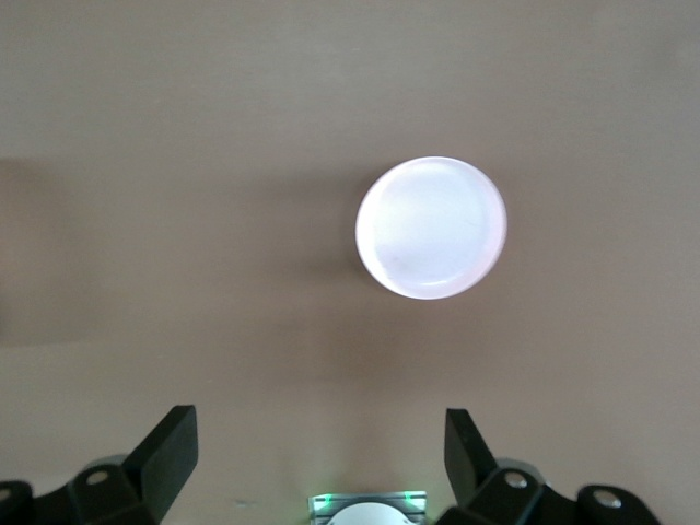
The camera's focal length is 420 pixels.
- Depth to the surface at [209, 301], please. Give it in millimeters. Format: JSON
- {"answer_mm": 585}
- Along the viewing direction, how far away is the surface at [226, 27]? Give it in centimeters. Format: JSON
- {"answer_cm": 47.6}
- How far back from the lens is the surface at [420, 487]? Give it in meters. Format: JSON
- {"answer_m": 0.692}
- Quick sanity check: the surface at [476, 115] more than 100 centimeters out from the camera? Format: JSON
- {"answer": false}
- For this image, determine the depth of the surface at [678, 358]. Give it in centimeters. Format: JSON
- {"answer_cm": 61.3}
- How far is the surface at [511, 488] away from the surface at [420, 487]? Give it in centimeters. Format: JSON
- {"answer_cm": 67.2}
